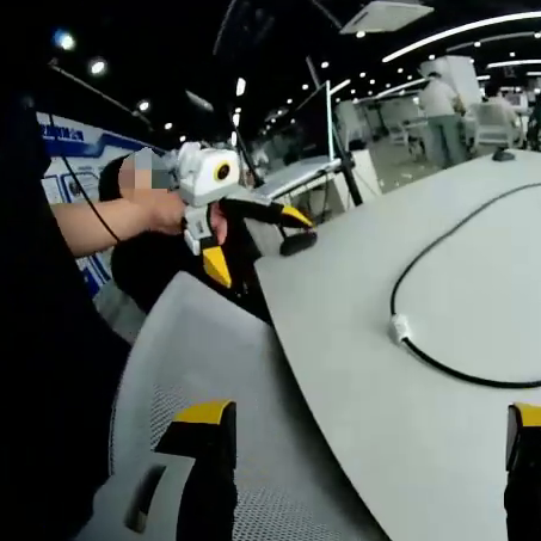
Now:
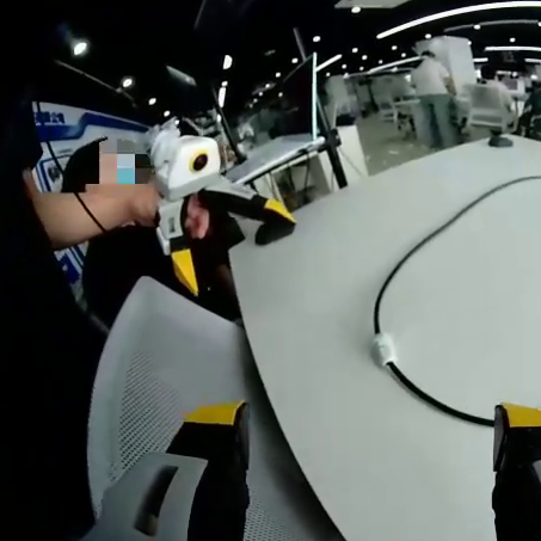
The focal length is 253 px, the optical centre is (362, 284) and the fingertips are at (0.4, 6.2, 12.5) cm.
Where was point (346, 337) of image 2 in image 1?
[365, 321]
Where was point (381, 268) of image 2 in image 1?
[397, 266]
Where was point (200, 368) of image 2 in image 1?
[231, 361]
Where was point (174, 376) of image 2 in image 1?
[204, 368]
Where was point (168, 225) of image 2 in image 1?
[197, 227]
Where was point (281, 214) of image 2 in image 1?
[298, 218]
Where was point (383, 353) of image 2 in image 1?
[399, 330]
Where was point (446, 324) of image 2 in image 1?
[456, 307]
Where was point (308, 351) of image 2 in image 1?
[334, 341]
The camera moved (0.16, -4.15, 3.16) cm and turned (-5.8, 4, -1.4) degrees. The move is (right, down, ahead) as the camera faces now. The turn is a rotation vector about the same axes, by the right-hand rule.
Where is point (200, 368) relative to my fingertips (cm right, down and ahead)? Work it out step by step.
In image 1: (231, 361)
Lens distortion: too large to triangulate
Estimated depth ≈ 24.9 cm
Right of the camera ≈ -19.7 cm
Down from the camera ≈ 10.1 cm
From the fingertips = (right, down, depth) − fingertips = (-19.7, 10.1, 24.9) − (0.4, 6.2, 12.5) = (-20.1, 3.9, 12.4) cm
Between the fingers? no
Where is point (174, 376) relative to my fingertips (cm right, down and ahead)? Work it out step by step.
In image 1: (204, 368)
Lens distortion: too large to triangulate
Estimated depth ≈ 20.7 cm
Right of the camera ≈ -20.5 cm
Down from the camera ≈ 10.1 cm
From the fingertips = (right, down, depth) − fingertips = (-20.5, 10.1, 20.7) − (0.4, 6.2, 12.5) = (-20.9, 3.9, 8.2) cm
Between the fingers? no
